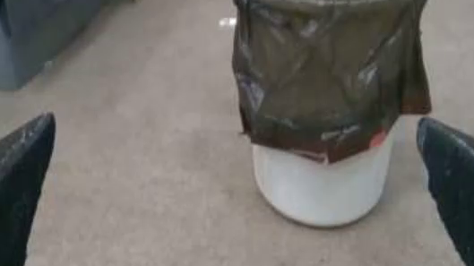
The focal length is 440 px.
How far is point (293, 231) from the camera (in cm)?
58.2
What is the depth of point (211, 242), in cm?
58.1
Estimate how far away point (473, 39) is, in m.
0.975
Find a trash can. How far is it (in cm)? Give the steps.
Position in the image: (340, 115)
Endpoints: (236, 78), (426, 78)
Size in the image = 426 - 236 = 190 px
Real size ≈ 23.9 cm
Depth = focal length × real size / size in the image = 440 × 23.9 / 190 = 55.3 cm
